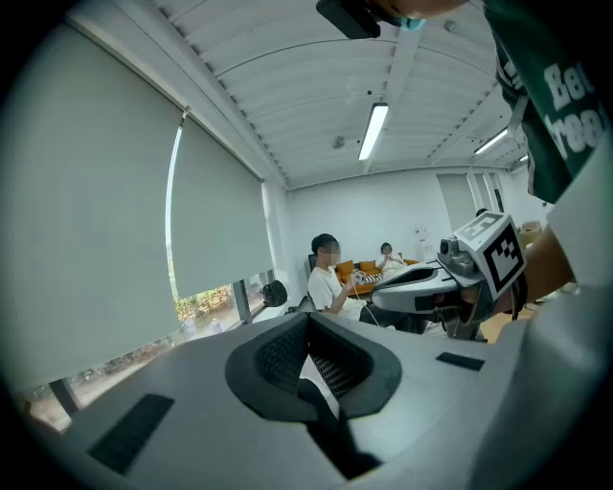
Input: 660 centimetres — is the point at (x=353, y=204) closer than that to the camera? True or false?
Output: True.
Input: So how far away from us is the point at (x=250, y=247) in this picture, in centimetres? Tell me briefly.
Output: About 200 centimetres.
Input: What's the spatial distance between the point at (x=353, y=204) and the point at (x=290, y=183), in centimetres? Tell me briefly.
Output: 184 centimetres
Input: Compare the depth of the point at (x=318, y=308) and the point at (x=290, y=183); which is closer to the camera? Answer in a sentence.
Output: The point at (x=318, y=308) is the nearer one.
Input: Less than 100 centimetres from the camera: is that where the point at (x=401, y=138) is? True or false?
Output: False.
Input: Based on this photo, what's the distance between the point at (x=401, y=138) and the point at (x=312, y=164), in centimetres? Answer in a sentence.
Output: The distance is about 213 centimetres.
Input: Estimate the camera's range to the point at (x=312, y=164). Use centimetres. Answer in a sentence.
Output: It's 323 centimetres away.
